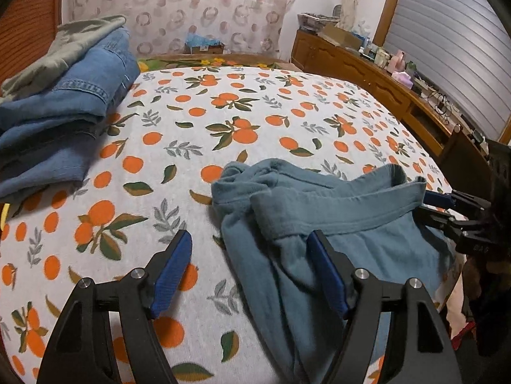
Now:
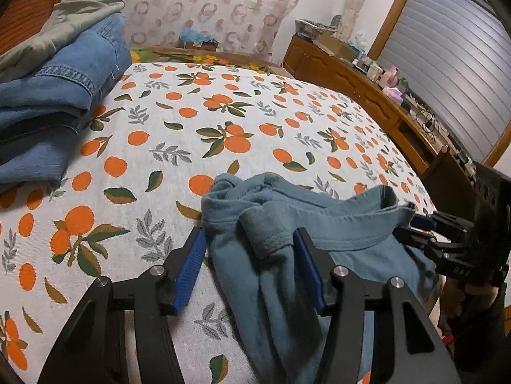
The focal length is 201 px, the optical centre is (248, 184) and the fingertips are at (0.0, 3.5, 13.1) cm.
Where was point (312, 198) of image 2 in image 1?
[319, 180]
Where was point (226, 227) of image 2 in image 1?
[235, 207]
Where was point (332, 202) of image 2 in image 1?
[340, 182]
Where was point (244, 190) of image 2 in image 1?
[251, 173]
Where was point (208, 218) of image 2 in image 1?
[217, 200]
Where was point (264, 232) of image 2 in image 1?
[272, 217]
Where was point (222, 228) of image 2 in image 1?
[231, 208]
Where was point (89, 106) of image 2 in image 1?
[104, 113]
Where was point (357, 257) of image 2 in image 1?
[368, 236]
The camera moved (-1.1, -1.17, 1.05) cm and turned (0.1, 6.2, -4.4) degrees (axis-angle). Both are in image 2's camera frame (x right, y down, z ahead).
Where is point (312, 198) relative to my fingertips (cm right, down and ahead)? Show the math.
In image 1: (319, 180)
Lens distortion: small
Corrected for the turn = (319, 180) rotated by (-0.1, -6.2, 4.4) degrees = (295, 185)
Disparity in x = 295 - 312 = -17 px
Pixels from centre = 295 - 248 = 47 px
Depth = (focal length * move right - pixels from centre * move ahead) / disparity = (201 * (-1.1) - 47 * 1.05) / (-17) = (-221.1 - 49.35) / (-17) = -270.45 / (-17) = 15.9 cm
Right of the camera: about 5.3 cm
Down from the camera: about 1.2 cm
From the fingertips = (right, down, depth) - fingertips = (5.3, 1.2, 15.9) - (0.0, 3.5, 13.1) = (5.3, -2.3, 2.8) cm
Is that point where the fingertips would close? no
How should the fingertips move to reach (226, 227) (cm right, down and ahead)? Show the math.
In image 1: (235, 207)
Lens distortion: small
Corrected for the turn = (235, 207) rotated by (-0.1, -6.2, 4.4) degrees = (211, 206)
Disparity in y = 206 - 227 = -21 px
Pixels from centre = 206 - 184 = 22 px
Depth = (focal length * move down - pixels from centre * move ahead) / disparity = (201 * (-1.17) - 22 * 1.05) / (-21) = (-235.17 - 23.1) / (-21) = -258.27 / (-21) = 12.3 cm
Right of the camera = (x - centre x) * depth / focal length = (226 - 248) * 12.3 / 201 = -1.3 cm
Down from the camera = (y - centre y) * depth / focal length = (227 - 184) * 12.3 / 201 = 2.6 cm
From the fingertips = (right, down, depth) - fingertips = (-1.3, 2.6, 12.3) - (0.0, 3.5, 13.1) = (-1.3, -0.9, -0.8) cm
Is that point where the fingertips would close? yes
